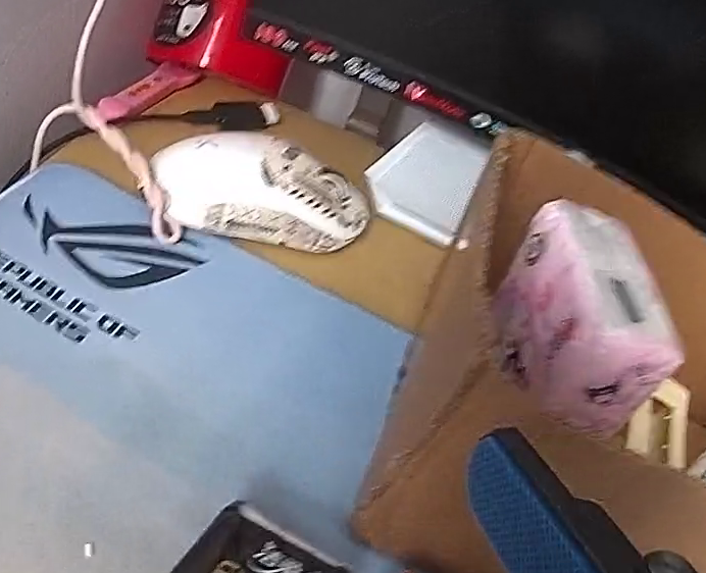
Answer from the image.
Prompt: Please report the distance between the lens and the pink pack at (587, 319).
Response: 178 mm

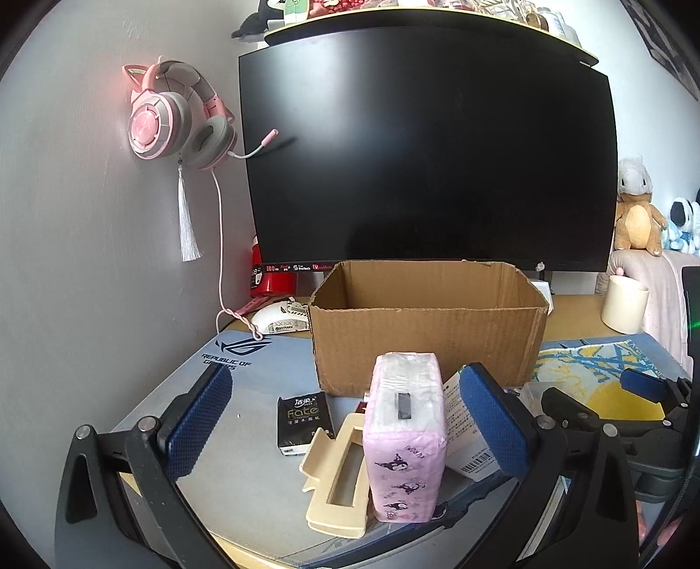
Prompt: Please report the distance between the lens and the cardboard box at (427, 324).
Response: 211 mm

